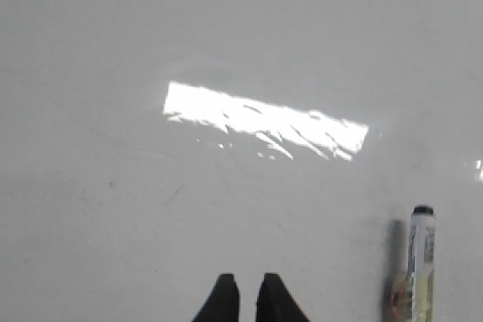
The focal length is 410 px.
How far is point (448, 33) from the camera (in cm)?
36.6
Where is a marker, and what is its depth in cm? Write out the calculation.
Pixel: (420, 276)
Edges: (406, 304), (431, 305)
Size in the image = sqrt((431 - 406)^2 + (305 - 304)^2) = 25 px
True size ≈ 1.6 cm
Depth = focal length * true size / size in the image = 410 * 1.6 / 25 = 26.2 cm
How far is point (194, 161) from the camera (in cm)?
26.3
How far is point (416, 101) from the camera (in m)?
0.337
